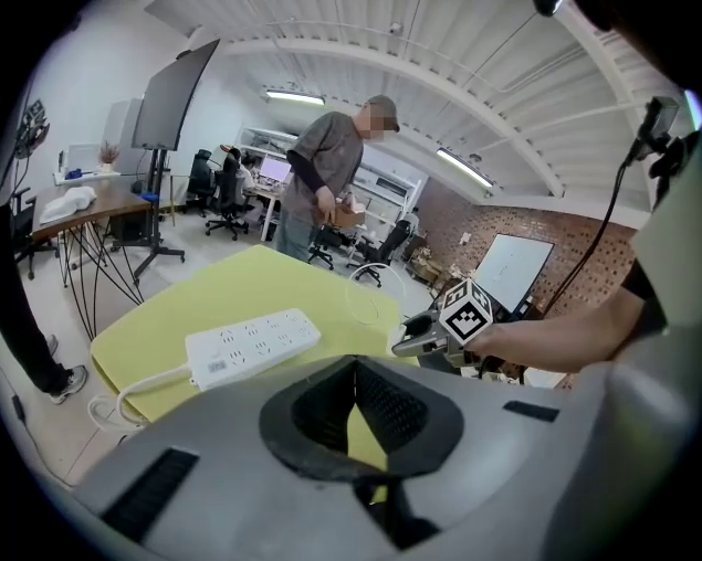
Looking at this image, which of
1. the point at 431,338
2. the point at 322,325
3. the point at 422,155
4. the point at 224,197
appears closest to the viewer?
the point at 431,338

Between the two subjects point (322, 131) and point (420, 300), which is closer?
point (322, 131)

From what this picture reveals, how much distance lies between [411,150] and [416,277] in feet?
10.22

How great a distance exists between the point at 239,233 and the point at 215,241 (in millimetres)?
489

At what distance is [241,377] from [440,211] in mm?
6395

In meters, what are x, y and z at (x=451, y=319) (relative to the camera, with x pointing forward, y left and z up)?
(0.238, -0.159, -0.063)

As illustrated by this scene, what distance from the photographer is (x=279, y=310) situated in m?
0.37

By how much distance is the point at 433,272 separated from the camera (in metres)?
4.09

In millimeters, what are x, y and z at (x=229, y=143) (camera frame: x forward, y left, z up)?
(2380, 2516, 2832)

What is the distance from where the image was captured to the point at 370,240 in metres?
2.65

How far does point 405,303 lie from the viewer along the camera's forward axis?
265.7 centimetres

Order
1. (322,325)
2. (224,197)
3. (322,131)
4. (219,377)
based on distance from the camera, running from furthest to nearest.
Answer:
(224,197) > (322,131) > (322,325) > (219,377)

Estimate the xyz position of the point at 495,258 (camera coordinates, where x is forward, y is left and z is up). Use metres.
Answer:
(2.096, -2.247, 0.330)

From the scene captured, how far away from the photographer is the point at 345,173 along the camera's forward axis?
35.43 inches

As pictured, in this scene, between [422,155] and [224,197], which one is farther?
[422,155]

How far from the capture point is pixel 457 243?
3.83m

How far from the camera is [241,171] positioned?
1.73m

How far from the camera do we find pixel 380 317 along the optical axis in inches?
20.64

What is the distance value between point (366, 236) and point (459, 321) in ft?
8.35

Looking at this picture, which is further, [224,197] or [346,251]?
[346,251]

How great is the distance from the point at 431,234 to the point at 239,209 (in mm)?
5413

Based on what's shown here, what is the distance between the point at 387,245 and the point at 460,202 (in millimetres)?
3741

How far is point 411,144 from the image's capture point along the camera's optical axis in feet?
9.25
